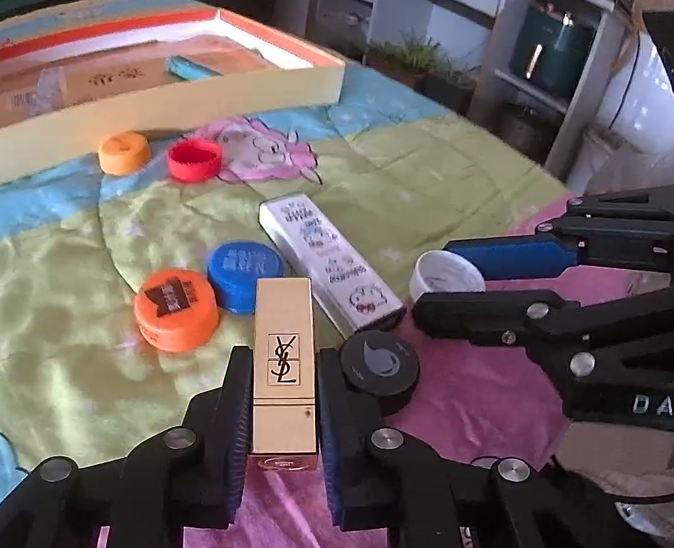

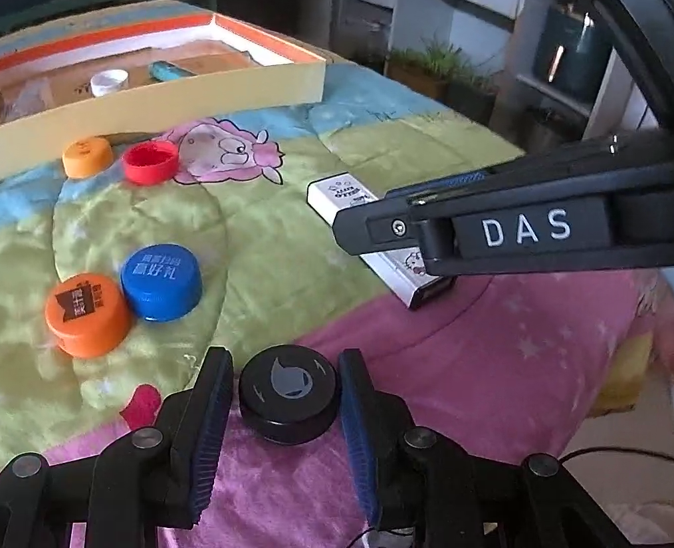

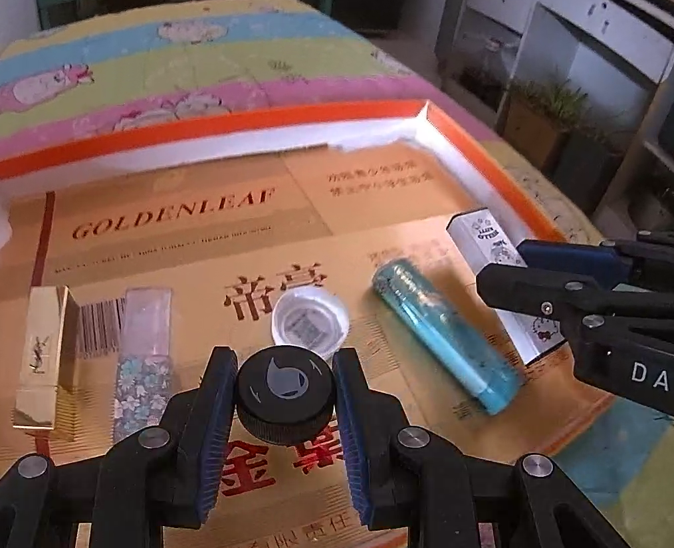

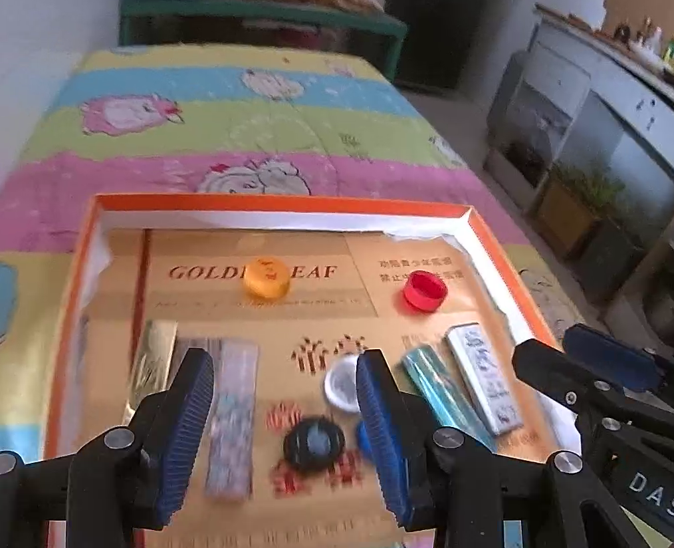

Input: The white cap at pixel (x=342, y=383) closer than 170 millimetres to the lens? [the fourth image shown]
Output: no
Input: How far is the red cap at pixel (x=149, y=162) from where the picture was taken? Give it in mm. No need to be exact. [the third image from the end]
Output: Depth: 196 millimetres.
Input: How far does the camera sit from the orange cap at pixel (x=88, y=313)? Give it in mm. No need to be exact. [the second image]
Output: It's roughly 116 millimetres from the lens.
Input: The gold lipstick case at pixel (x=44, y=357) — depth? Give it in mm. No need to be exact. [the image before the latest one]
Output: I'd say 119 millimetres.
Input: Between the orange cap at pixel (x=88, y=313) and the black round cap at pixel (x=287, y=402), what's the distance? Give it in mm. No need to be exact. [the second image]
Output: Somewhere around 71 millimetres.
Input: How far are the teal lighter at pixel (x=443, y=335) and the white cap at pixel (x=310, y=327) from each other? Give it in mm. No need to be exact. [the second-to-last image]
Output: I'd say 56 millimetres.
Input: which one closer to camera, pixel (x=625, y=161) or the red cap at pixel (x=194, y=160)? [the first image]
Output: The red cap at pixel (x=194, y=160).
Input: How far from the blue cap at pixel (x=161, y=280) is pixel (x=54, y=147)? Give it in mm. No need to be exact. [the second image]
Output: Roughly 139 millimetres in a straight line.
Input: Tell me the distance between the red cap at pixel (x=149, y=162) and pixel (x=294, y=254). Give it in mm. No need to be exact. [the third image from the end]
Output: Looks like 100 millimetres.
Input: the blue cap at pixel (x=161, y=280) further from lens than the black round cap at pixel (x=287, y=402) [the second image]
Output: yes
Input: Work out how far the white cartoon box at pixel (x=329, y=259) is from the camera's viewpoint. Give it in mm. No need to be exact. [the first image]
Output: That's 164 millimetres.
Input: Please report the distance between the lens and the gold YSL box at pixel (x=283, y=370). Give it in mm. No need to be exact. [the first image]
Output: The depth is 113 millimetres.
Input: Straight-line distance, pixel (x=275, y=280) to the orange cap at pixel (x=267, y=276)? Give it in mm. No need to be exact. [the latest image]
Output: 5 millimetres
